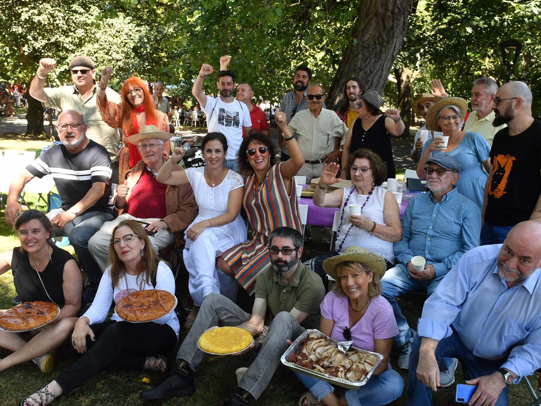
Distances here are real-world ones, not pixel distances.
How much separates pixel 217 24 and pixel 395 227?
6.48 meters

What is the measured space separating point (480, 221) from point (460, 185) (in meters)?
0.61

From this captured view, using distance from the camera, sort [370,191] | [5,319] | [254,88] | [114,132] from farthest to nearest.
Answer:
1. [254,88]
2. [114,132]
3. [370,191]
4. [5,319]

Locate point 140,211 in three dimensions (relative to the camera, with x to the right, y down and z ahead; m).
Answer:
(-1.30, 0.09, 4.96)

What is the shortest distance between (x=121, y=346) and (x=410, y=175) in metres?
4.72

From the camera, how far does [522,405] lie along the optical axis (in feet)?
11.1

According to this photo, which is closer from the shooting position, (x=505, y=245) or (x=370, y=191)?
(x=505, y=245)

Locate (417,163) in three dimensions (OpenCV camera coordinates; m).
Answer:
(1.64, -0.43, 5.37)

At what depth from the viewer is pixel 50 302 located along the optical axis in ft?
12.7

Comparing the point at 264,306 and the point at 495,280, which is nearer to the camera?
the point at 495,280

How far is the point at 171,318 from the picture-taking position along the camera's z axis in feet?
12.5

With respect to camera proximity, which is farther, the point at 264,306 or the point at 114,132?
the point at 114,132

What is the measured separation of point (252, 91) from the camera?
714cm

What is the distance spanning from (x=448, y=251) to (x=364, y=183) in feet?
2.98

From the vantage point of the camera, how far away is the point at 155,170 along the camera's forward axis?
498cm

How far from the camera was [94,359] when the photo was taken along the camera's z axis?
338cm

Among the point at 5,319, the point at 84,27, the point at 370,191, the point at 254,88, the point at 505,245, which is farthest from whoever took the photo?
the point at 84,27

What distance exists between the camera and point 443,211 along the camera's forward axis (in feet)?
13.2

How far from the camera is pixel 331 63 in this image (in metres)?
11.7

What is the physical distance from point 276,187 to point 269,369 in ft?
5.67

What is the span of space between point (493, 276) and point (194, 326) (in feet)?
6.73

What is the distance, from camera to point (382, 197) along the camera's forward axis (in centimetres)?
429

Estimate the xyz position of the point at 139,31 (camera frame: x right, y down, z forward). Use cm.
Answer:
(-435, -572, 1666)
